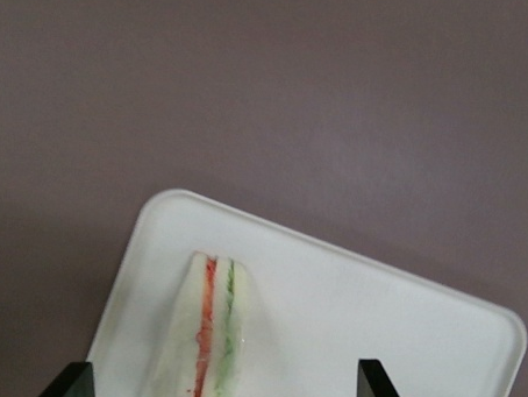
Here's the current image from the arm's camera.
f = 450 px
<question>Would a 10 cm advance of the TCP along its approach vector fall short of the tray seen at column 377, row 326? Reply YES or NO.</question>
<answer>YES.</answer>
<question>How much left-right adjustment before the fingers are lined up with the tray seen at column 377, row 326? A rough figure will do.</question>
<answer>Just about 10 cm to the right.</answer>
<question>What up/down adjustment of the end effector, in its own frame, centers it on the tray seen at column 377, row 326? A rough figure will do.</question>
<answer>Move 9 cm down.</answer>
